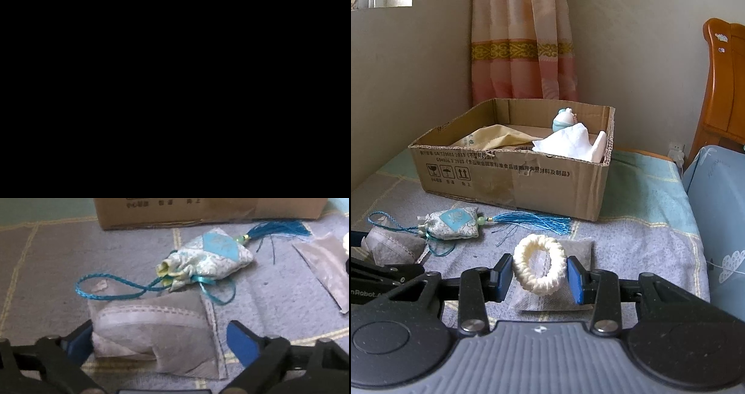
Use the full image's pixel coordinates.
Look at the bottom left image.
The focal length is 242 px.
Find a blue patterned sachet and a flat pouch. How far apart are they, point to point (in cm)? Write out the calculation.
Blue patterned sachet: pixel (212, 256), depth ≈ 17.5 cm
Flat pouch: pixel (328, 269), depth ≈ 17.8 cm
Gap across the image ≈ 11.1 cm
Depth gap = 17.8 - 17.5 = 0.3 cm
Total distance = √(gap across the image² + depth gap²) = √(11.1² + 0.3²) = 11.1 cm
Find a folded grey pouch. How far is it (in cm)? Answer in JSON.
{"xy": [156, 334], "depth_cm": 12.7}
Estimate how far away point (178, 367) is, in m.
0.13
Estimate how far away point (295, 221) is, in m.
0.24
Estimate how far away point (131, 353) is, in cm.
12.8
